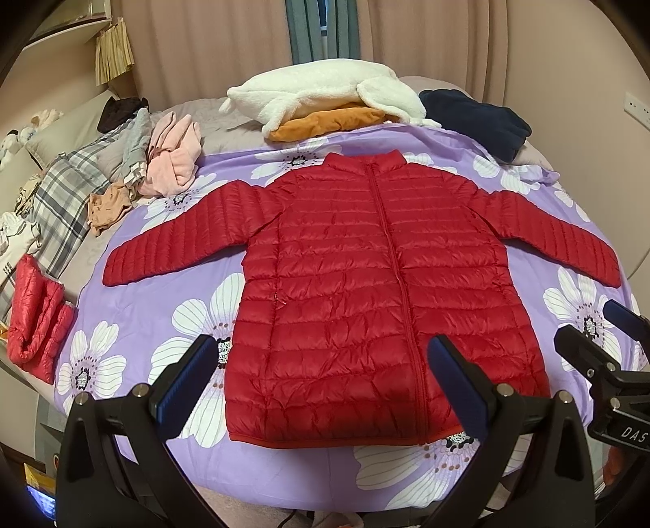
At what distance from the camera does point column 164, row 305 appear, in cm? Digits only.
35.6
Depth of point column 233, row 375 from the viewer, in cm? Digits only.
25.7
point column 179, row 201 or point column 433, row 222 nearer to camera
point column 433, row 222
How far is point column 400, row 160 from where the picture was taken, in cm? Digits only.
52.8
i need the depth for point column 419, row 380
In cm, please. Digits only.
21.2
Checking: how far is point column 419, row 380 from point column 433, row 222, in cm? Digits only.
27.7
